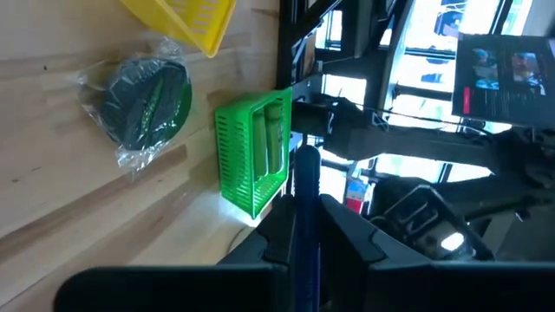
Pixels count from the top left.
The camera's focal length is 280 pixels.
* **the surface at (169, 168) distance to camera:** 11.0 in.
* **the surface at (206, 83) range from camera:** 11.9 in.
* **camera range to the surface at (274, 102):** 14.4 in.
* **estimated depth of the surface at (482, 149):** 15.5 in.
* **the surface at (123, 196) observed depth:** 9.3 in.
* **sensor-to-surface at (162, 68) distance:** 8.7 in.
